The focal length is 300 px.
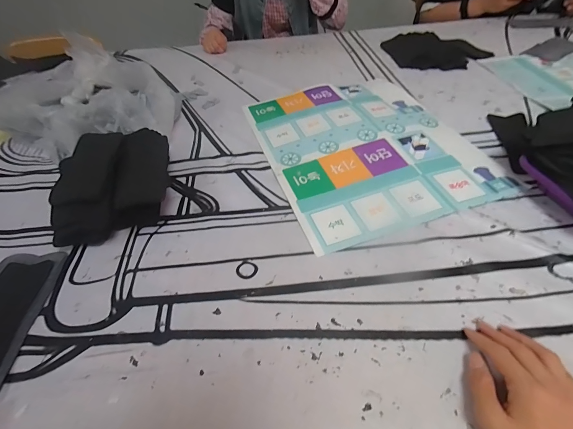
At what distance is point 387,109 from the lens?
2.176 feet

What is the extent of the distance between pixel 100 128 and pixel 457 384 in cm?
72.4

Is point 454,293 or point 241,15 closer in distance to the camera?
point 454,293

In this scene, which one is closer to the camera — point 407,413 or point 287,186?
point 407,413

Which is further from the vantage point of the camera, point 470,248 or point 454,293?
point 470,248

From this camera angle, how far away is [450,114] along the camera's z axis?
666 mm

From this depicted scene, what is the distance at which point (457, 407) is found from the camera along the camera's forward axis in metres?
0.298

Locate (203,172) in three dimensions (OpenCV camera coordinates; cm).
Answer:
(-16.3, -8.1, 58.0)

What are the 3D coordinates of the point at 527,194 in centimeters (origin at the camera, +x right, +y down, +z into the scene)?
(39.5, -3.2, 49.1)

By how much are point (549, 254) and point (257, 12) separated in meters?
1.201

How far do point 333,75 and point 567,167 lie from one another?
1.864ft

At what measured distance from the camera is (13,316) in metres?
0.385

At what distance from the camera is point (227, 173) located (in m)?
0.573

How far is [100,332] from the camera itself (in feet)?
1.213

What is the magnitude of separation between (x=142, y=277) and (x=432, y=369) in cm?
39.2

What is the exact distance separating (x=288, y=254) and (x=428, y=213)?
0.232m

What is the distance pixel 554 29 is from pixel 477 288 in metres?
1.096

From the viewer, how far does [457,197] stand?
487 mm

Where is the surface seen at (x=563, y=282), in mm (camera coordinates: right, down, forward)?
(359, 88, 387)

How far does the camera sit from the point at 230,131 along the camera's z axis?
0.664 metres

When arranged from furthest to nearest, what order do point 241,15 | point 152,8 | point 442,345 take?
point 152,8, point 241,15, point 442,345

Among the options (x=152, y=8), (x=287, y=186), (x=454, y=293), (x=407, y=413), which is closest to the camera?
(x=407, y=413)

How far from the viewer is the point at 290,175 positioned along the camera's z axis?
55.1cm
